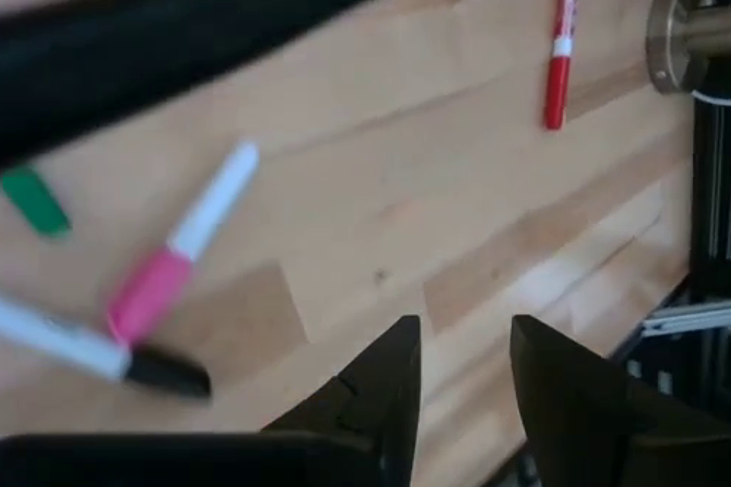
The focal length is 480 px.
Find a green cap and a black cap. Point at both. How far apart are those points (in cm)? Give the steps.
Green cap: at (34, 202), depth ~ 14.9 cm
Black cap: at (170, 375), depth ~ 18.3 cm
Offset in the image plane ~ 6.8 cm
Depth offset = 18.3 - 14.9 = 3.4 cm
Total distance = sqrt(offset in the image plane**2 + depth offset**2) = sqrt(6.8**2 + 3.4**2) = 7.6 cm
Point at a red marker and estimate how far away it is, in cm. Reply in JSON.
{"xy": [556, 63], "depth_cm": 30.3}
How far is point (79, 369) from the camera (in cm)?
17.1
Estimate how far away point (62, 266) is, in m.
0.162
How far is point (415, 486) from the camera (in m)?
0.306
